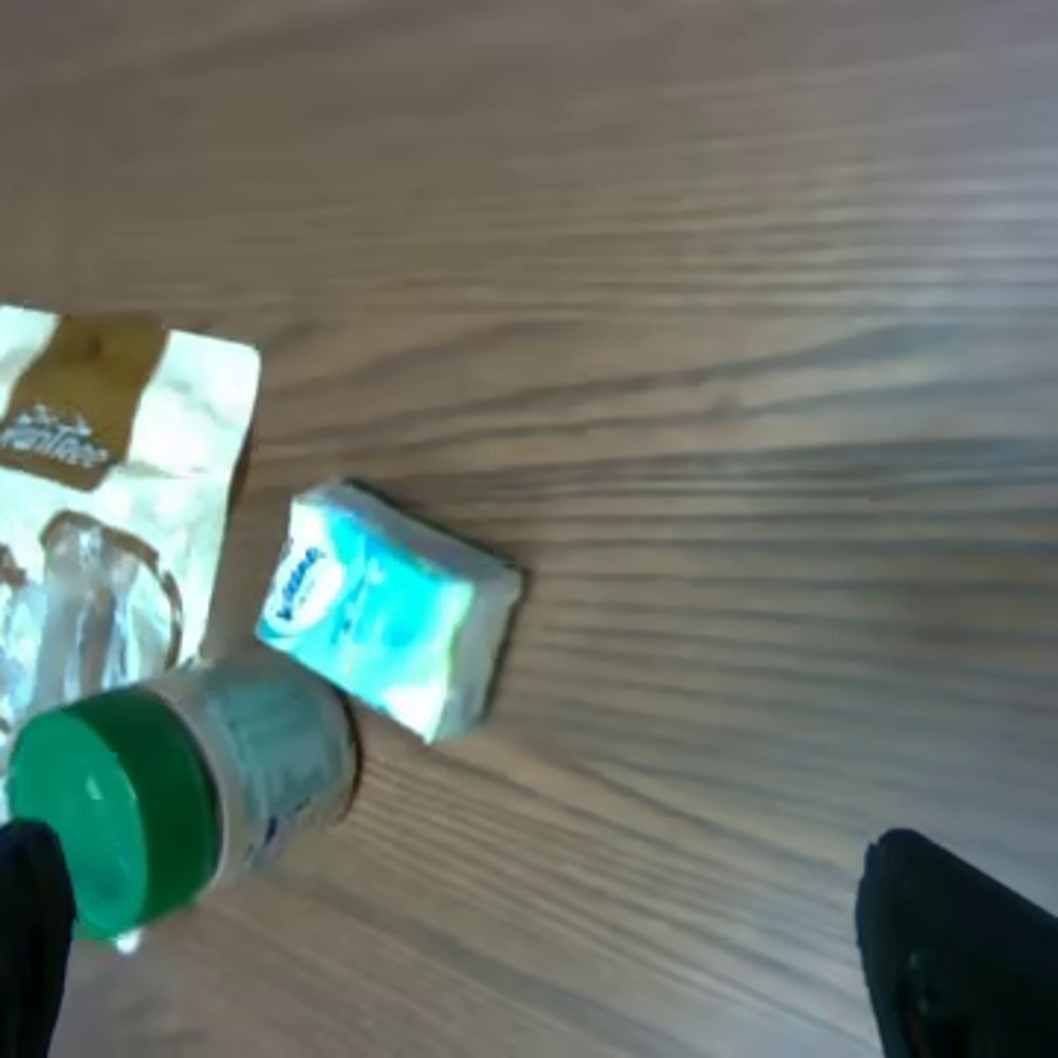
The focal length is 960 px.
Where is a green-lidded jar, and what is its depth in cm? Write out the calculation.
Pixel: (183, 768)
Edge pixels: (144, 686), (232, 878)
Size in the image = √((232 - 144)² + (878 - 686)²) = 211 px
Real size ≈ 6.1 cm
Distance = focal length · real size / size in the image = 960 · 6.1 / 211 = 27.8 cm
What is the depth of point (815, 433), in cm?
22.2
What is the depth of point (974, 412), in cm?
20.2
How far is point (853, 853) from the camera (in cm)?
22.6
